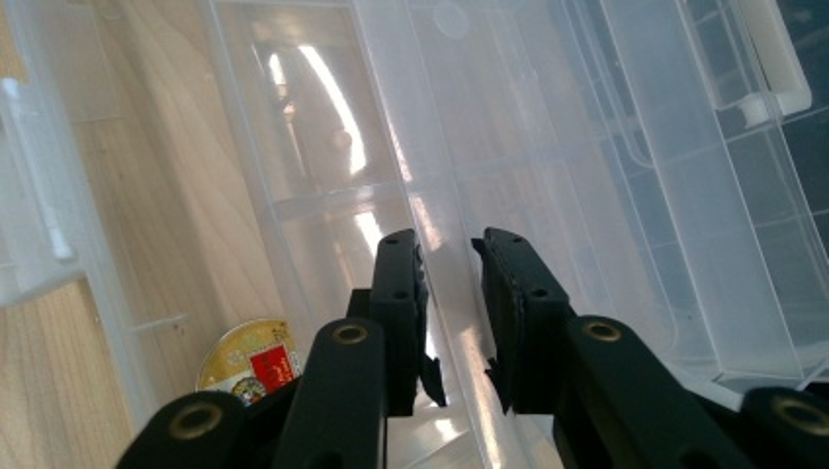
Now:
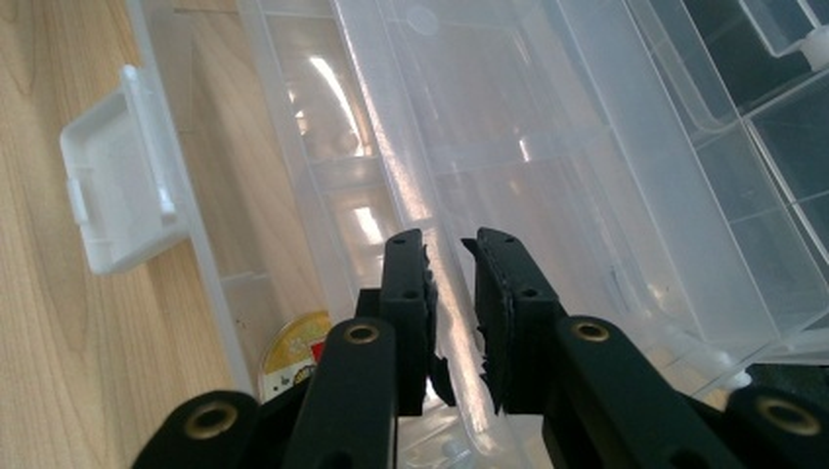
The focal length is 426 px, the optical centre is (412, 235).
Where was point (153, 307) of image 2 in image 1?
[83, 316]
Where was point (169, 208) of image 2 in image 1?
[64, 252]
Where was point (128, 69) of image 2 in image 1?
[8, 83]
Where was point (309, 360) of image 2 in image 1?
[249, 372]
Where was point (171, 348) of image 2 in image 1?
[103, 358]
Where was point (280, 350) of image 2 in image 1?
[217, 363]
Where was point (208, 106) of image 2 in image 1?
[141, 89]
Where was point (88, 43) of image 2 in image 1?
out of view
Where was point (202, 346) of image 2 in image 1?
[138, 355]
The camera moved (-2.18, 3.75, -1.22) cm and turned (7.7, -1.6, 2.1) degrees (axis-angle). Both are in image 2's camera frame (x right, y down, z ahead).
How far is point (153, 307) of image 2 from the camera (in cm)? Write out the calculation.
Same point in image 1: (83, 316)
Lens distortion: small
With the camera's turn undone = (83, 316) rotated by (-7.7, 1.6, -2.1) degrees = (94, 387)
Parallax in y = 387 − 307 = 80 px
Pixels from centre = 387 − 235 = 152 px
Depth = (focal length × move down − pixels from centre × move ahead) / parallax = (426 × 3.75 − 152 × (-1.22)) / 80 = (1597.5 − (-185.44)) / 80 = 1782.94 / 80 = 22.3 cm
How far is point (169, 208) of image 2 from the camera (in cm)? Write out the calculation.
Same point in image 1: (64, 252)
Lens distortion: small
With the camera's turn undone = (64, 252) rotated by (-7.7, 1.6, -2.1) degrees = (80, 322)
Parallax in y = 322 − 208 = 114 px
Pixels from centre = 322 − 235 = 87 px
Depth = (focal length × move down − pixels from centre × move ahead) / parallax = (426 × 3.75 − 87 × (-1.22)) / 114 = (1597.5 − (-106.14)) / 114 = 1703.64 / 114 = 14.9 cm
